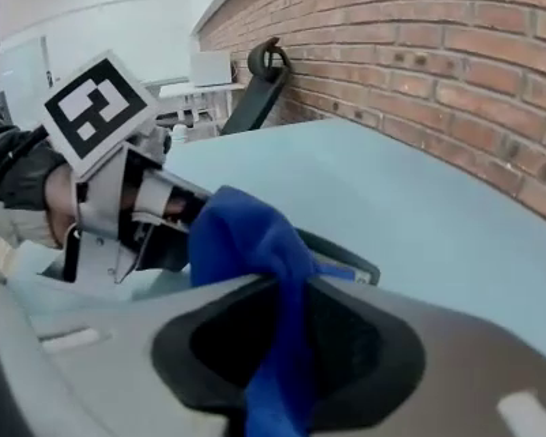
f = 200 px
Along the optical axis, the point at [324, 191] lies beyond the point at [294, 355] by 20.3 centimeters.
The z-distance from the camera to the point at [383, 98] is 43.4 centimeters.
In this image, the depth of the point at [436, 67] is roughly 27.9 centimeters.
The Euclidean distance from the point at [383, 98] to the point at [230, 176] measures 44.4 centimeters.
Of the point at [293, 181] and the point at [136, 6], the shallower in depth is the point at [293, 181].
